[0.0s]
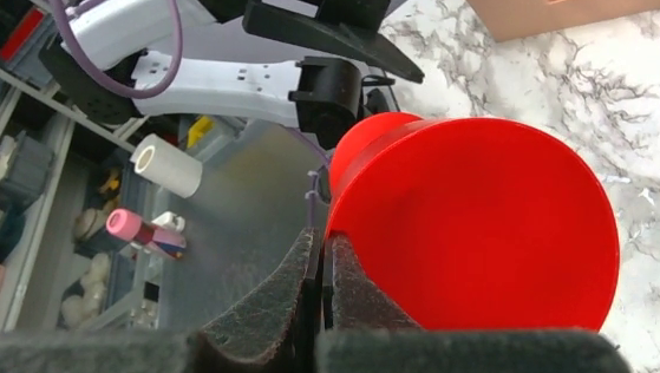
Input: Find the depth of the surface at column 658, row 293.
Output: 378 mm
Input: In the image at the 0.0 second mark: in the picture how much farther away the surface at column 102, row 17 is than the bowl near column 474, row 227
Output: 340 mm
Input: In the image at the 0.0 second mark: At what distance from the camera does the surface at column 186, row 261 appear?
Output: 856 mm
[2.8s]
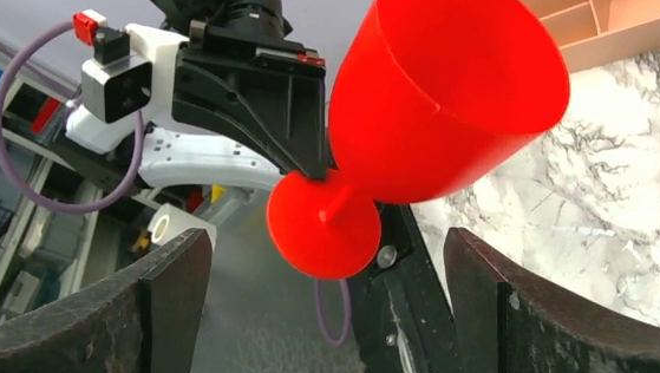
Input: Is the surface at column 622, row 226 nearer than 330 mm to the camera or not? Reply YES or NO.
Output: NO
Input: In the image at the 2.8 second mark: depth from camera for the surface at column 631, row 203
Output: 433 mm
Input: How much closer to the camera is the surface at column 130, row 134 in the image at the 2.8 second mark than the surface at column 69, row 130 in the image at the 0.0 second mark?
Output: 2002 mm
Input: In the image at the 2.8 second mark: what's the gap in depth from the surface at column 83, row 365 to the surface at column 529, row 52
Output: 111 mm
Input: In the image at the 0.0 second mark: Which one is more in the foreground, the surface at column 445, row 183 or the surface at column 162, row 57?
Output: The surface at column 445, row 183
